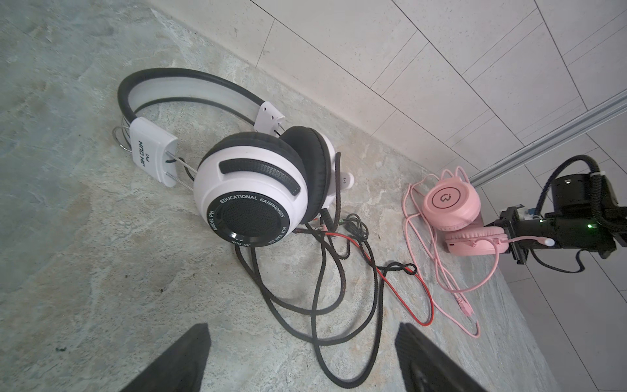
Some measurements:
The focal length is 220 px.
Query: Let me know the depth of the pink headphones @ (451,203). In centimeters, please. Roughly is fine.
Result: About 45 centimeters.
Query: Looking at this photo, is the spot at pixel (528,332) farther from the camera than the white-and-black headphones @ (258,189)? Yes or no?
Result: Yes
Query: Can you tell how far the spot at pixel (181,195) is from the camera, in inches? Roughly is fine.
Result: Its depth is about 9 inches.
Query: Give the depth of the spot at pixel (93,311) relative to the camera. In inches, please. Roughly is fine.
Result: About 6 inches.
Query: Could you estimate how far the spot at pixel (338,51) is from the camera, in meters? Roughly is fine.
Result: Depth: 0.43 meters.
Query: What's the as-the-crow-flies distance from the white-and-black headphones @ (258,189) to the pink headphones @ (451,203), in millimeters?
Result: ~451 millimeters
